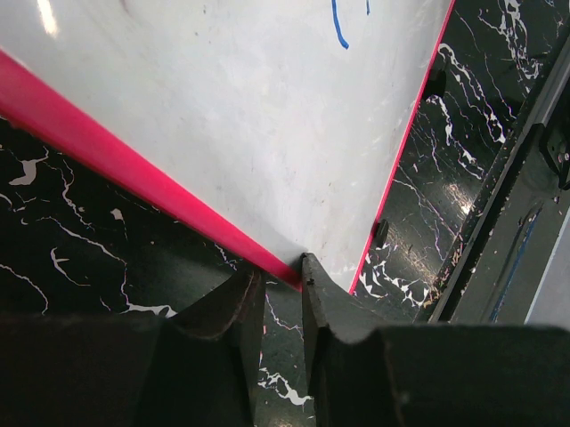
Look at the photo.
What is the distance between point [394, 207] and point [54, 385], measured point to point (centimetres)? Number only. Answer: 30.3
How far would I have to move to get from point [207, 116] to point [132, 149] in a straight line (centimetres)? Number only. Answer: 2.1
What's the depth of point [54, 385] in this frame (centimetres)? Number only. Answer: 3.0
Is point [253, 327] nearer to the camera than point [207, 116], or the other way round? Answer: point [207, 116]
Next, the distance between point [142, 162] and point [160, 251]. Measure in centimetres. Number only. Answer: 16.1
